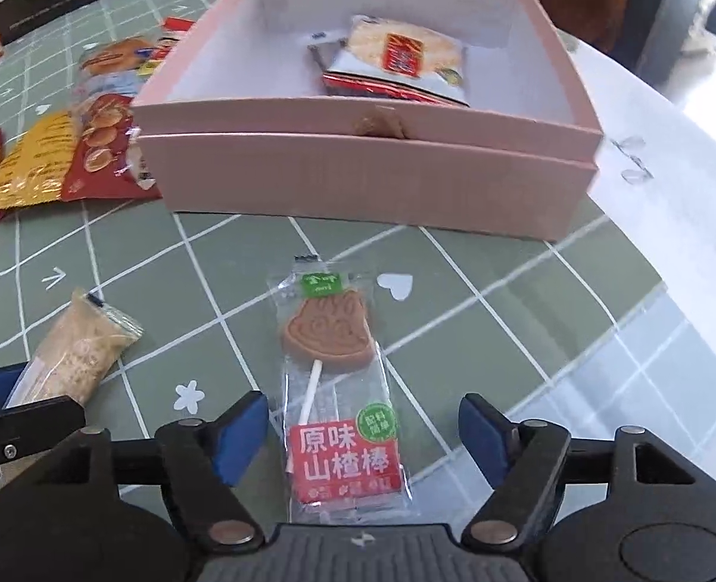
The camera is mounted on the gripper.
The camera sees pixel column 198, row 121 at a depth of 163 mm.
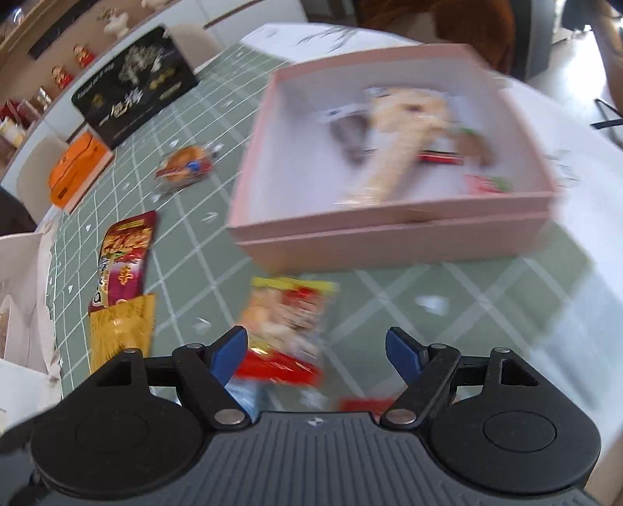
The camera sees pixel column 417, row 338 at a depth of 175 mm.
